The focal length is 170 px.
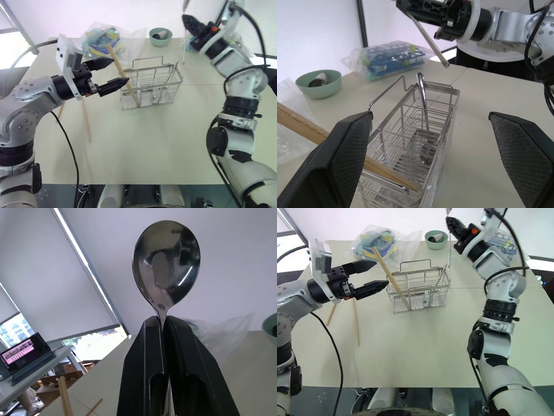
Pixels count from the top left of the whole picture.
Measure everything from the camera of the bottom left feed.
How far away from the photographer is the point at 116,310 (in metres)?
1.057

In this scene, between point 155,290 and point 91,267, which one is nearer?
point 155,290

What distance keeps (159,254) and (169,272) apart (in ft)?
0.043

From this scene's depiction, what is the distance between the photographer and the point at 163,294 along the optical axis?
10.7 cm

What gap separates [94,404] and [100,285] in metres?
0.668

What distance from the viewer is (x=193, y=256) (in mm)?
108

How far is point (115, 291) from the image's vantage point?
978 millimetres

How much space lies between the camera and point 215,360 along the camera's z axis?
0.066m

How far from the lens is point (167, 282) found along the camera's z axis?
108 millimetres

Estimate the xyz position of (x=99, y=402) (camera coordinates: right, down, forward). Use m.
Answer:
(-0.114, 0.278, 0.525)

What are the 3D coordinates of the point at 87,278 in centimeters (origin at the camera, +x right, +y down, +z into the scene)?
(-30.3, -21.1, 106.3)

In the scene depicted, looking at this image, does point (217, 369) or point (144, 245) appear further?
point (144, 245)

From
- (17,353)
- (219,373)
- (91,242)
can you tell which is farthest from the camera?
(17,353)

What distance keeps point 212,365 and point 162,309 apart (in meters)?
0.046

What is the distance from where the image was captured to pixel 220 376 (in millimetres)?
62

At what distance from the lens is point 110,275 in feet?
3.068

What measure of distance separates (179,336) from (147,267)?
0.052 meters
